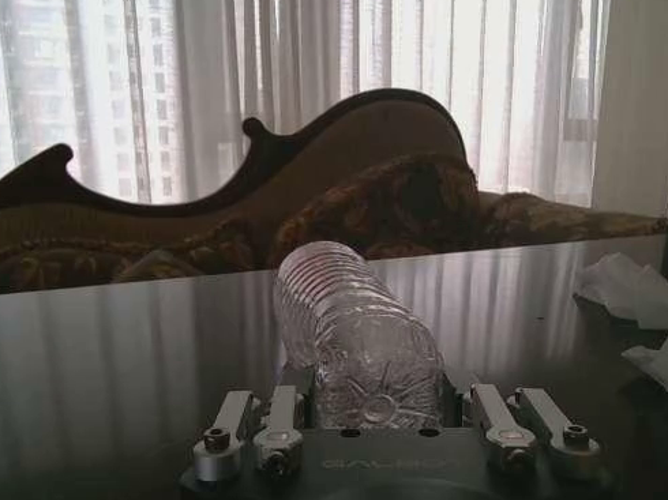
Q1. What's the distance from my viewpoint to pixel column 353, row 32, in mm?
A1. about 2359 mm

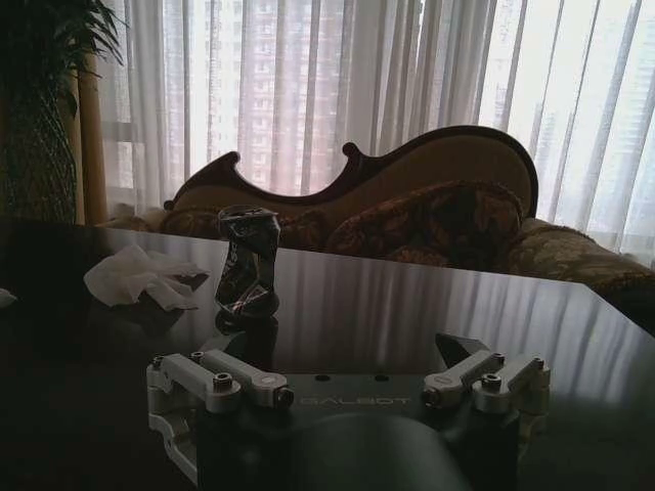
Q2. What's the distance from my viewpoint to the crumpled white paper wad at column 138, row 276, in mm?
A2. about 392 mm

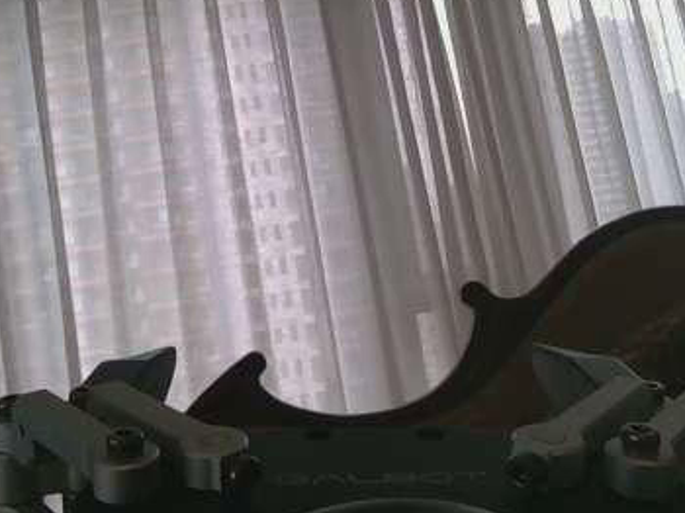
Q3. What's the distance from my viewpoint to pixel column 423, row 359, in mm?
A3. about 2435 mm

